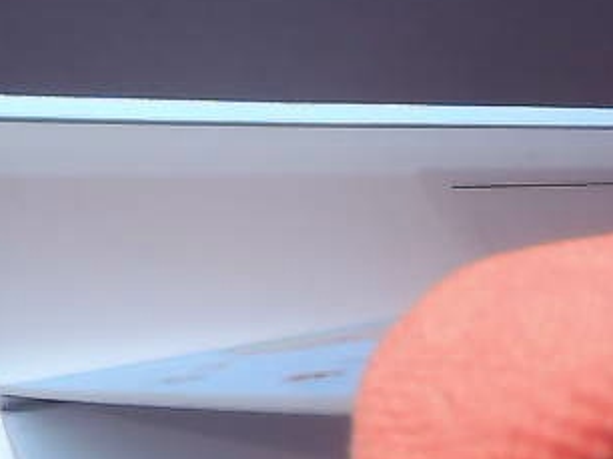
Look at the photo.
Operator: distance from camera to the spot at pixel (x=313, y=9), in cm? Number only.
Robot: 39.8
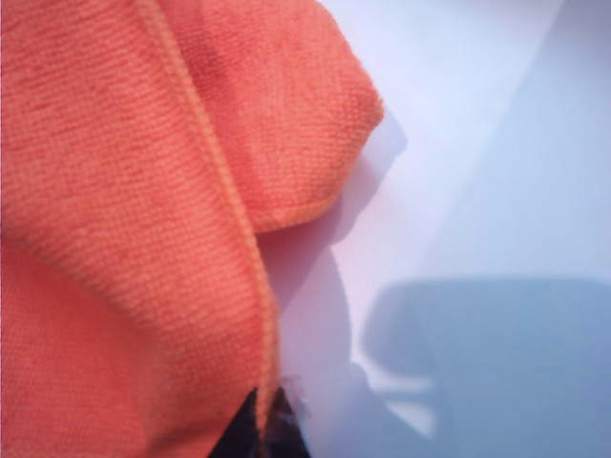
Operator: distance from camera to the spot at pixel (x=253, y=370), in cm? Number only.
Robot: 10.6
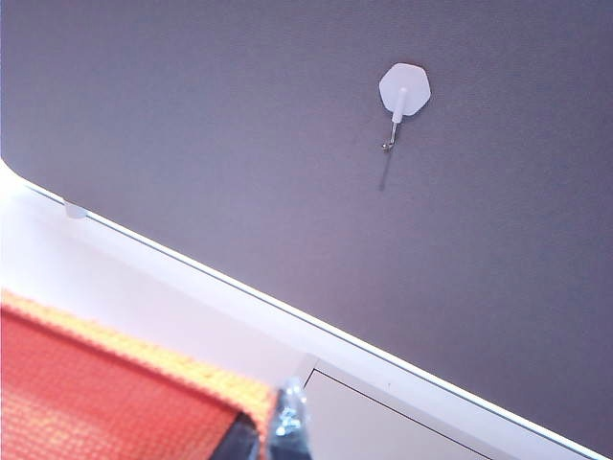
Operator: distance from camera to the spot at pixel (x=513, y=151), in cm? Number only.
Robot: 26.0
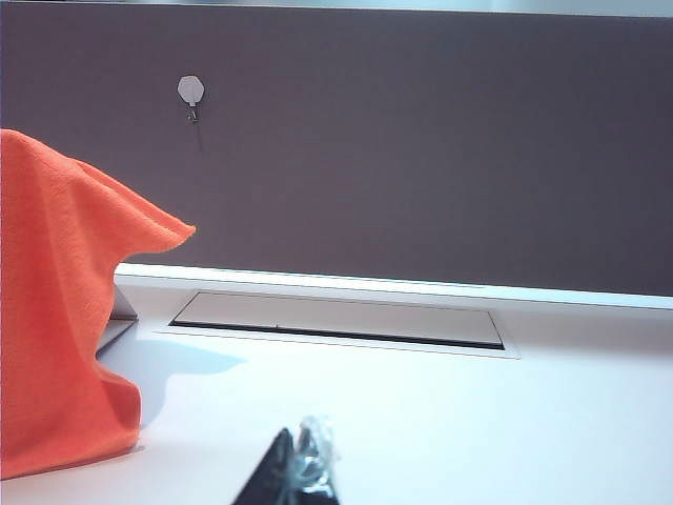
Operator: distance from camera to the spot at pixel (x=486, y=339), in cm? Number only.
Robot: 53.8
